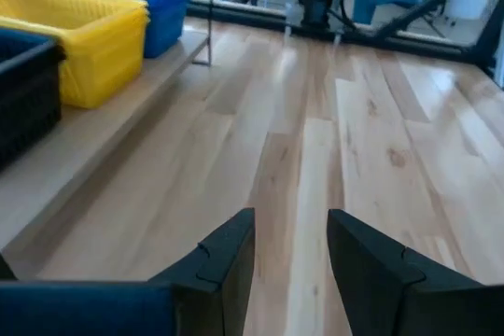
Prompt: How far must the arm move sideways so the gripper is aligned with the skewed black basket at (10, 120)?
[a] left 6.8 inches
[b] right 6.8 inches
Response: [a] left 6.8 inches

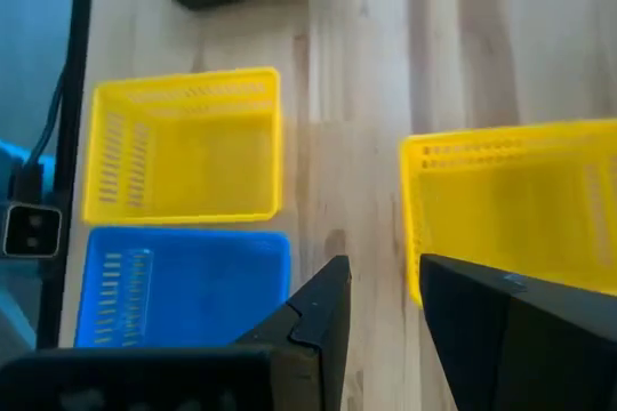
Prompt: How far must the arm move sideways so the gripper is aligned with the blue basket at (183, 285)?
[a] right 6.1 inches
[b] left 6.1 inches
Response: [b] left 6.1 inches

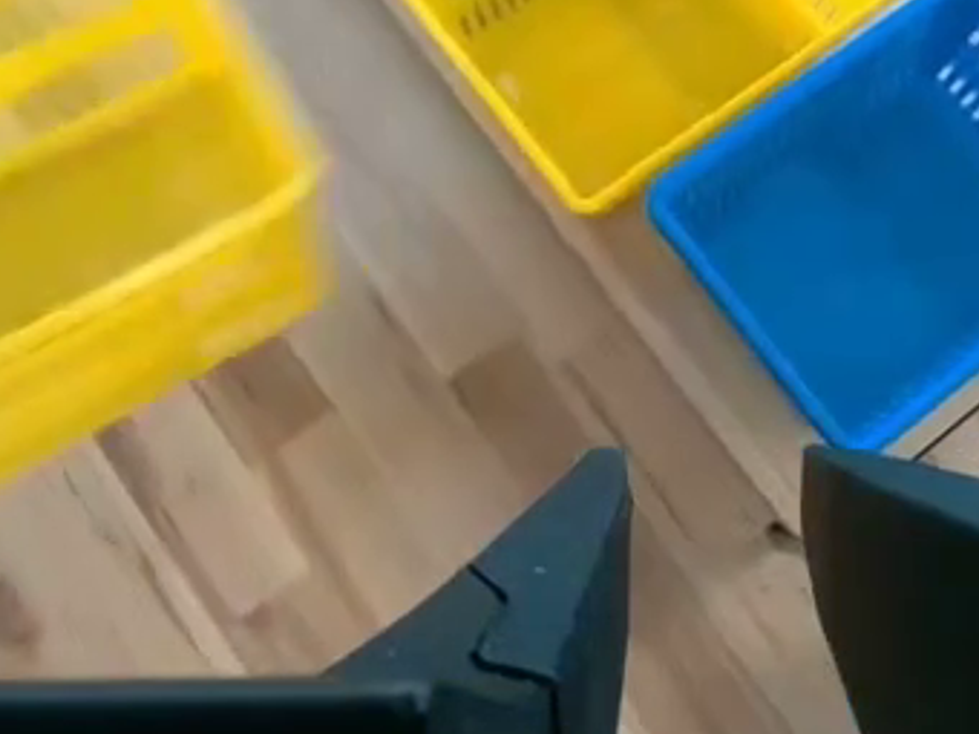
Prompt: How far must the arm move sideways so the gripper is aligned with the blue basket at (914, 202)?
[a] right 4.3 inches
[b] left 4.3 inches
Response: [a] right 4.3 inches

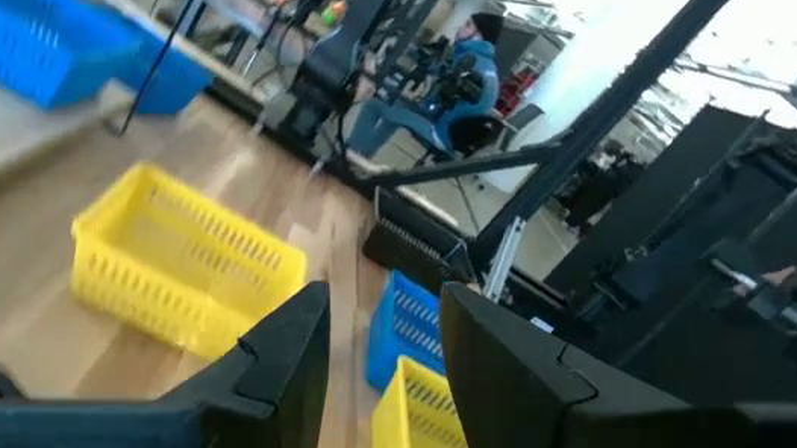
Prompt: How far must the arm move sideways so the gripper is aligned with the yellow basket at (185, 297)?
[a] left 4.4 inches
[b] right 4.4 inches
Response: [a] left 4.4 inches

